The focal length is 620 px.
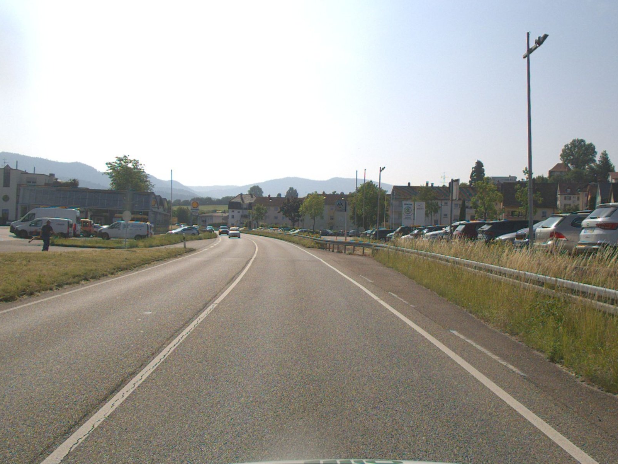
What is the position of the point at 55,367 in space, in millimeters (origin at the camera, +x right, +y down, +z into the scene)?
(-2870, 1465, 7114)

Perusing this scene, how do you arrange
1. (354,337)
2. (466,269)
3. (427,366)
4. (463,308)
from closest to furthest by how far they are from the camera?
(427,366), (354,337), (463,308), (466,269)

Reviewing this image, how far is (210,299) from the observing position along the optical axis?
1417cm

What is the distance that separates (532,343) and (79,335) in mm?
6537

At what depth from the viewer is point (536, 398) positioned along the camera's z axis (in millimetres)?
5855

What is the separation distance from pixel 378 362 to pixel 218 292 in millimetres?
8598

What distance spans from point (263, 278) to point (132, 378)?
44.2 ft

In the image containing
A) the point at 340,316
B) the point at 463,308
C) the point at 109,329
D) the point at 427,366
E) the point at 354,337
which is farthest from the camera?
the point at 463,308

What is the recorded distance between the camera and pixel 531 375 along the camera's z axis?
6805mm

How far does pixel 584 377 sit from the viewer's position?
21.7 feet

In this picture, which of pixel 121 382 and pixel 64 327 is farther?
pixel 64 327

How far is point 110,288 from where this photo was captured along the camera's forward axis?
1669 cm

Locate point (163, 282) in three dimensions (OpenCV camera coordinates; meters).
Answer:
(-4.32, 1.41, 18.57)

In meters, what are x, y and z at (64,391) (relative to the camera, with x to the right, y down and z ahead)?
(-2.33, 1.45, 5.98)

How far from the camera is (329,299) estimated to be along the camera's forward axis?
1433 centimetres

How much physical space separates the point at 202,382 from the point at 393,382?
196 centimetres

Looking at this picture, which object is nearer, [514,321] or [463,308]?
[514,321]

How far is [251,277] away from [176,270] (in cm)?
458

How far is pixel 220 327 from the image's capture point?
9.92 m

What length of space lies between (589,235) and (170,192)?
6581 centimetres

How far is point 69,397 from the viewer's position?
19.3ft

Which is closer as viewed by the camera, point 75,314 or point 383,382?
point 383,382

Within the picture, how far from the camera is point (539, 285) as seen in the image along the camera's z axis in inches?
384
